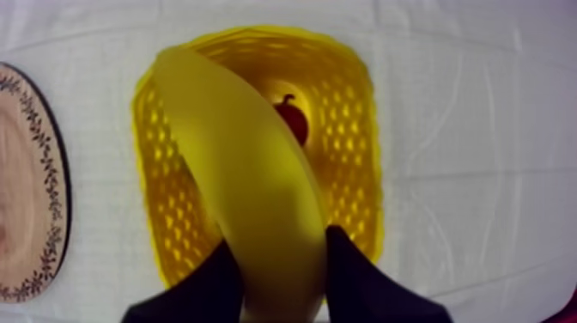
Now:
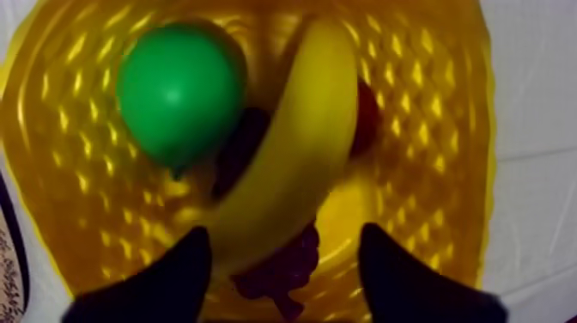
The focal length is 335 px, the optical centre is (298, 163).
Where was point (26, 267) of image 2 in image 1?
[68, 235]
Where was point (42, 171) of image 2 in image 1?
[144, 135]
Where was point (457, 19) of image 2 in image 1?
[358, 78]
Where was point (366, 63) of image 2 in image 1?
[322, 109]
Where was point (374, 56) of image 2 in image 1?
[326, 104]
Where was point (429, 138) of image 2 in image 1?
[353, 146]
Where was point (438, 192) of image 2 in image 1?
[359, 178]
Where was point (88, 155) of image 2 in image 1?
[163, 138]
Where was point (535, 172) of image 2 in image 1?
[454, 190]
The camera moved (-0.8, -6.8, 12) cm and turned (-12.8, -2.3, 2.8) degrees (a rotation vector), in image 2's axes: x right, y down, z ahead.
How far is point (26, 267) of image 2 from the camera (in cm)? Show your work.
Match in image 1: (68, 235)
Lens distortion: too large to triangulate
Depth by eye ≈ 20.8 cm
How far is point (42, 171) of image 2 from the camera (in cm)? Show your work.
Match in image 1: (144, 135)
Lens distortion: too large to triangulate
Depth by eye ≈ 10.0 cm
